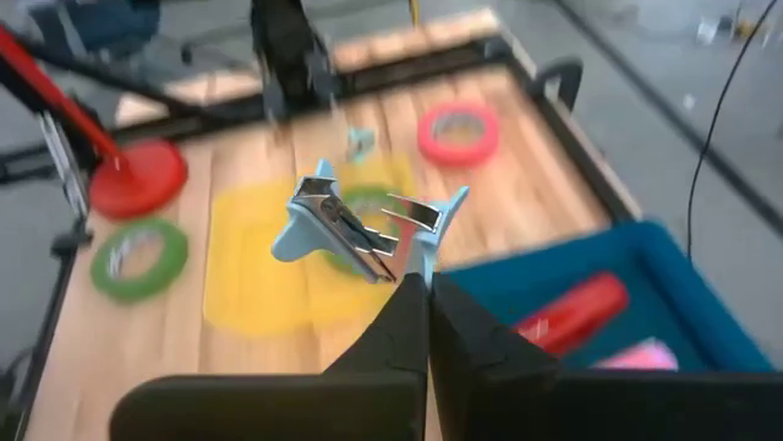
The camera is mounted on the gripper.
1. What's the red tape roll at 455,154's width (metres)?
0.117 metres
2. What distance is the red tape roll at 455,154 from the camera at (metres)?
0.561 metres
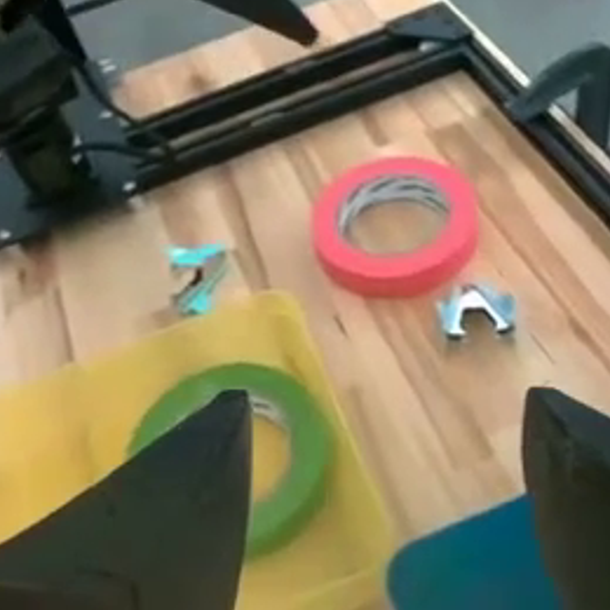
3. What distance is the red tape roll at 400,179 from the camera at (metres)?
0.579 metres
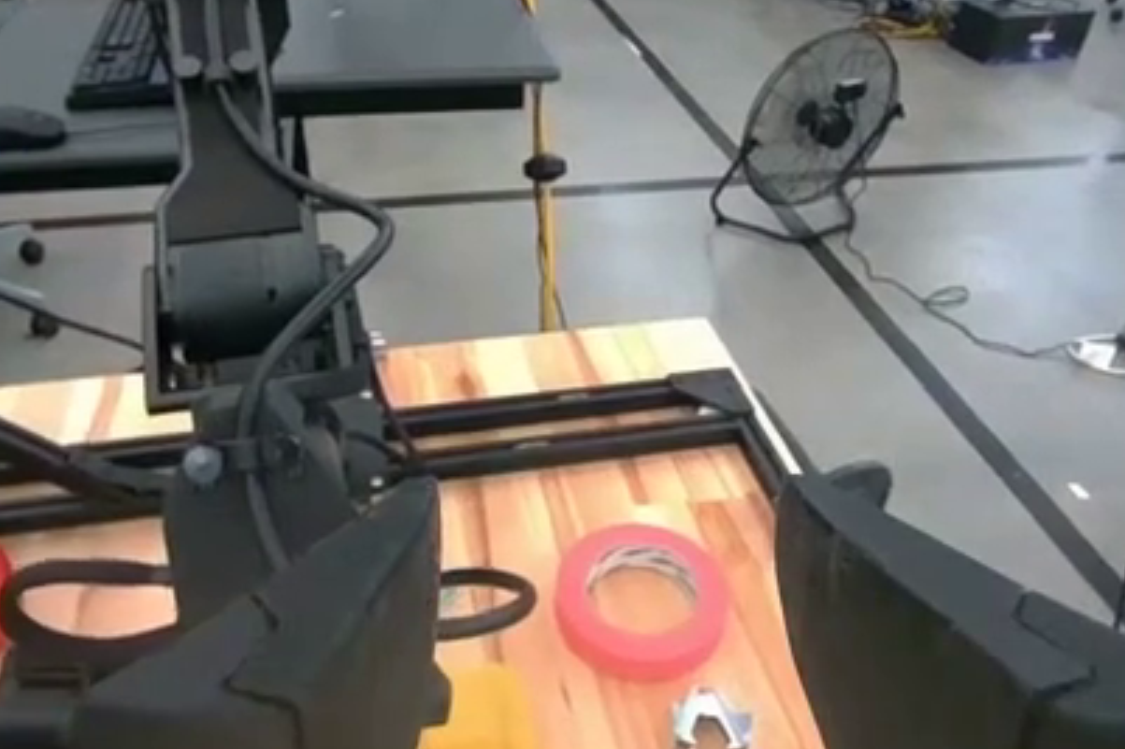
4. What distance is the red tape roll from the camera at (metres)?
0.595 metres
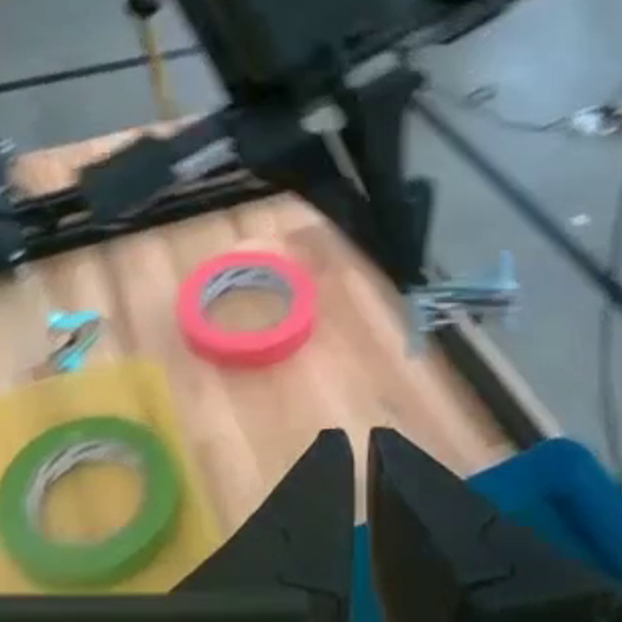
5. What distance is the red tape roll at 244,269 from the camera at (metres)?
0.599 metres
